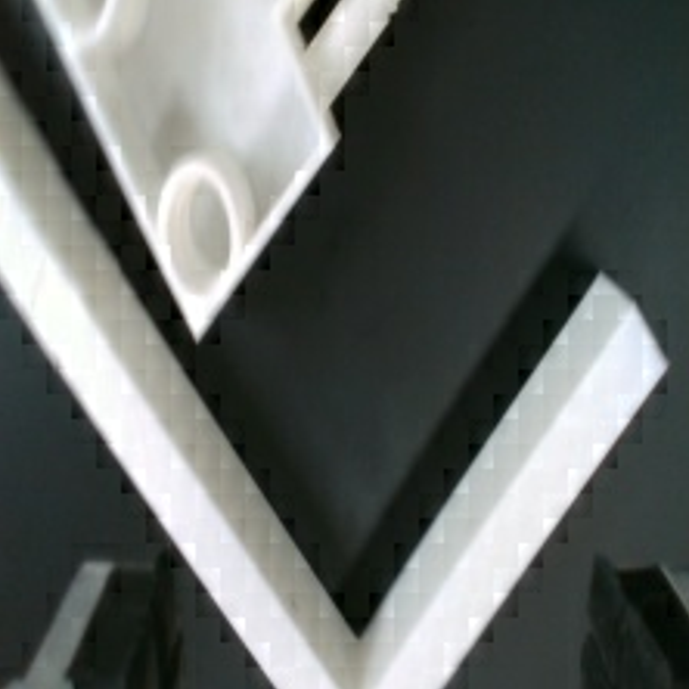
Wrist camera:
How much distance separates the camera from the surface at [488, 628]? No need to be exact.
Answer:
243 mm
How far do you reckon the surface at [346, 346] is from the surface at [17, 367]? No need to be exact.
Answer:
159 mm
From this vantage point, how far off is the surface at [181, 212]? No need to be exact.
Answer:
203 mm
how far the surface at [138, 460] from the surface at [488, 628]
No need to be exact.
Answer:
170 mm
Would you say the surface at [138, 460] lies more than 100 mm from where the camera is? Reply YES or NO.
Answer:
YES
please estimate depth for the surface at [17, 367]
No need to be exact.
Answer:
238 mm
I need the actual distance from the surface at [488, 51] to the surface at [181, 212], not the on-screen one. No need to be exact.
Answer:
131 mm
